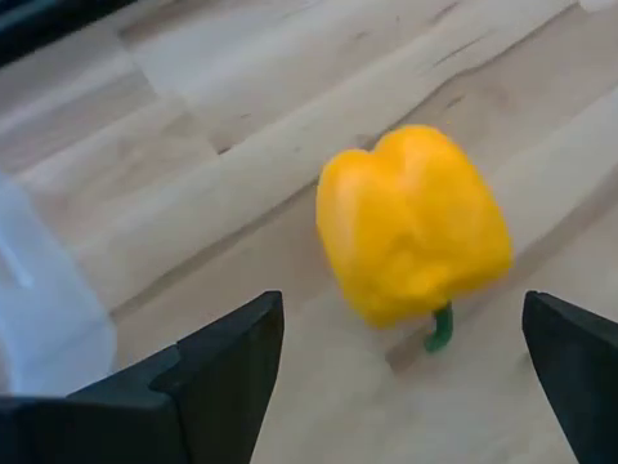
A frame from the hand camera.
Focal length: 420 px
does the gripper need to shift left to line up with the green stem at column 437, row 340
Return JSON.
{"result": false}
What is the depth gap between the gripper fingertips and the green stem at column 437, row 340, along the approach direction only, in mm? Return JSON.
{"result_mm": 87}
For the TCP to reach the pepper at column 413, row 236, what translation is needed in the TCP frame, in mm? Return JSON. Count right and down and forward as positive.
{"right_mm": 6, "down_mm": -3, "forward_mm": 46}
